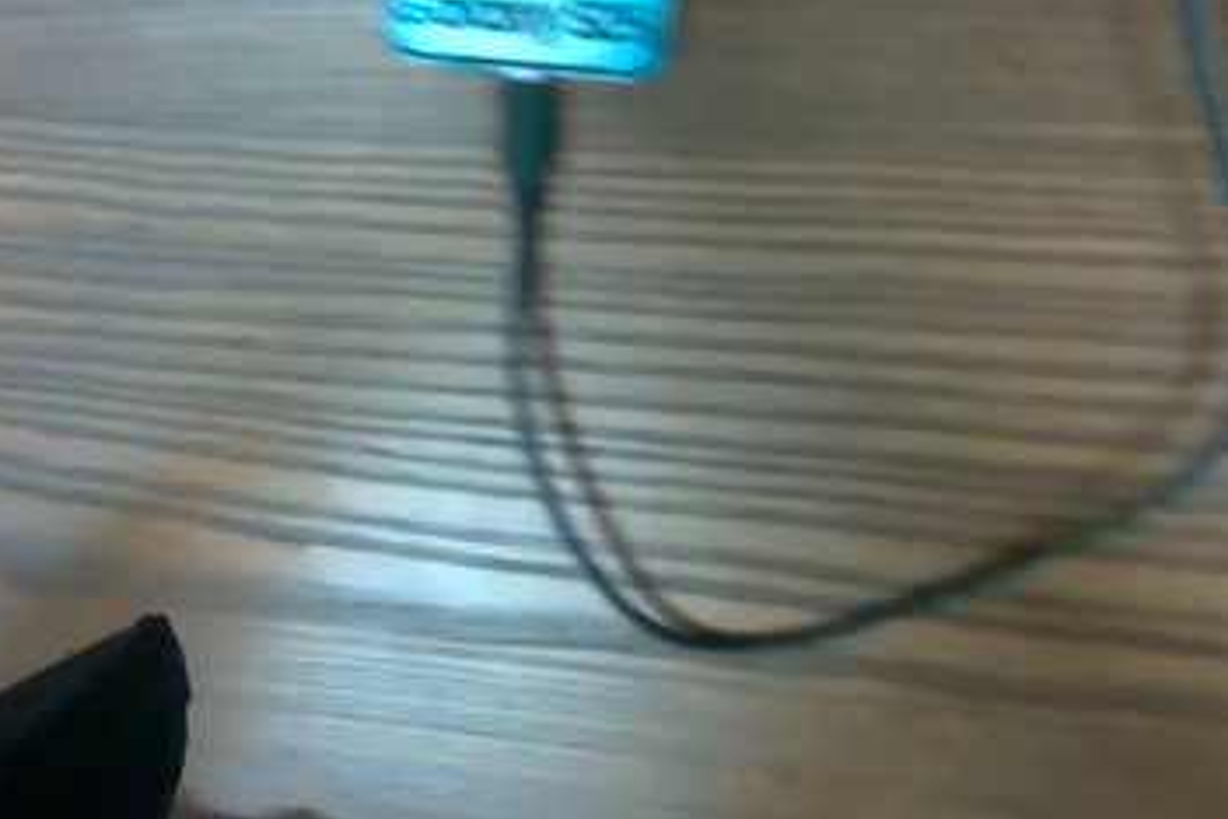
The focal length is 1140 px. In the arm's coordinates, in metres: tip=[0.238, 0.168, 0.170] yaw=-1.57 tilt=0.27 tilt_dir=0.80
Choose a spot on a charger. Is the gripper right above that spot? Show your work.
Charger: pixel (530, 173)
Where the gripper would land: (890, 245)
Gap right in the picture ≈ -0.090 m
Gap up in the picture ≈ 0.014 m
Picture right, in the arm's axes = (cos(yaw), sin(yaw)) = (cos(-1.57), sin(-1.57)) = (0.001, -1.000)
Picture up, in the arm's axes = (-sin(yaw), cos(yaw)) = (1.000, 0.001)
Move = gap right × picture right + gap up × picture up = -0.090 × (0.001, -1.000) + 0.014 × (1.000, 0.001) = (0.014, 0.090) m
Target = tip + move = (0.238, 0.168) + (0.014, 0.090) = (0.252, 0.258) m
Length of the move = √(0.014² + 0.090²) = 0.091 m
Lined up (within 0.02 m)? 0.091 ≥ 0.02, so no
